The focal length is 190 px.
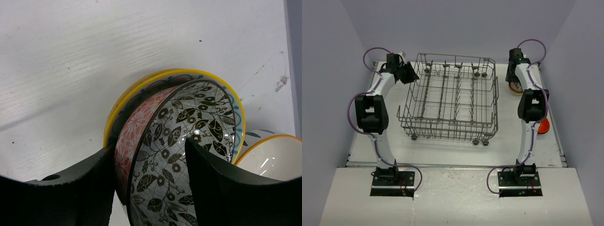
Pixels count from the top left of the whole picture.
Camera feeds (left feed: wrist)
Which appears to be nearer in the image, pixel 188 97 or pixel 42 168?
pixel 188 97

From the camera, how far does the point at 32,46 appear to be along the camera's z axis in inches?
6.50

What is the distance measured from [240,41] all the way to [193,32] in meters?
0.057

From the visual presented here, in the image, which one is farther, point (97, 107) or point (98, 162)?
point (97, 107)

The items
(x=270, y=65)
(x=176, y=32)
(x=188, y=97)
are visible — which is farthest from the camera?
(x=270, y=65)

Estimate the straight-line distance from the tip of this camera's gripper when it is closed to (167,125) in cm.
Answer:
2.6

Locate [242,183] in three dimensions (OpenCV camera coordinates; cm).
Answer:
(2.9, 2.2, 6.1)

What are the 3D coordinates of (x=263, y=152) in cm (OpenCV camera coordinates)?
(15.2, 5.0, 25.7)

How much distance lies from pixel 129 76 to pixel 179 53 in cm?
5.9

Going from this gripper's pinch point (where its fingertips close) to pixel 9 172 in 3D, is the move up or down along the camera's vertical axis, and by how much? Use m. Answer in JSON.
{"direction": "down", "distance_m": 0.041}

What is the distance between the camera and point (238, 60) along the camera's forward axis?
0.214 m

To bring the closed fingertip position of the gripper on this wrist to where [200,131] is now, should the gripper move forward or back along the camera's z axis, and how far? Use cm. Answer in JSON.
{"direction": "forward", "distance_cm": 2.7}

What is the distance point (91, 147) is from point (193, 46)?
0.156 m

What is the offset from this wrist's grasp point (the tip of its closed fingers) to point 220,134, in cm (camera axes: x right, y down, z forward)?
(6.3, -0.1, 2.5)

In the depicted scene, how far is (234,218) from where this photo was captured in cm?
6.3

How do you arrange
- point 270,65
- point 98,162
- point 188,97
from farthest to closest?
1. point 270,65
2. point 188,97
3. point 98,162

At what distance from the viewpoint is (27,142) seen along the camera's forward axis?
0.187 metres

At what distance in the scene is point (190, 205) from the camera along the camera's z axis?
0.156m

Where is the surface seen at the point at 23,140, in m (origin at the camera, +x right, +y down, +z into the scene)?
(-0.133, 0.025, 0.186)

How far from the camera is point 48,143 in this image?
0.192 meters

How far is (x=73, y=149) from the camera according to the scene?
0.656 feet

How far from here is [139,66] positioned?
0.191m

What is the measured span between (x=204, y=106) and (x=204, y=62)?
6.4cm

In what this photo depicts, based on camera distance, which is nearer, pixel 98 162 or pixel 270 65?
pixel 98 162

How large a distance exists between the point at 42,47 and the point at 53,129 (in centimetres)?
8.0

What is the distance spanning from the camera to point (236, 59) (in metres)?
0.214

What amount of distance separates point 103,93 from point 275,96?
0.216 metres
